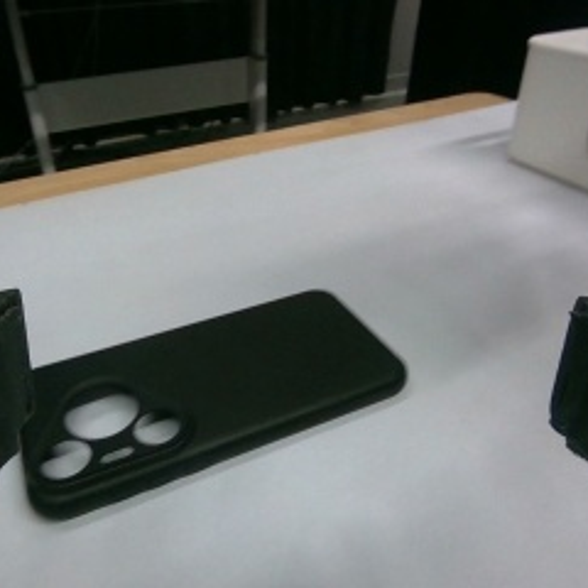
the depth at the black phone case? Use mm. Roughly is fine. 235 mm
How long is the black phone case physically? Use mm. Roughly is fine. 159 mm
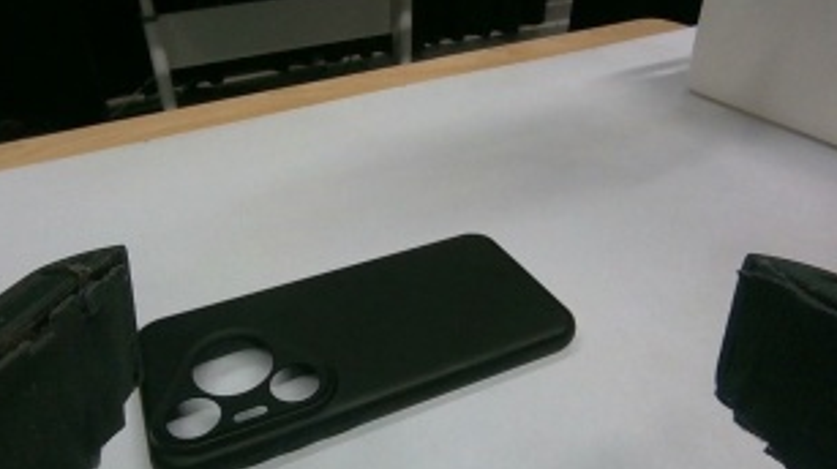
the depth at the black phone case? Use mm. Roughly is fine. 233 mm
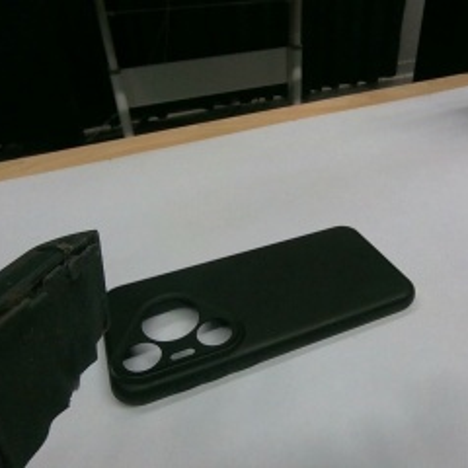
the depth at the black phone case? Use mm. Roughly is fine. 235 mm
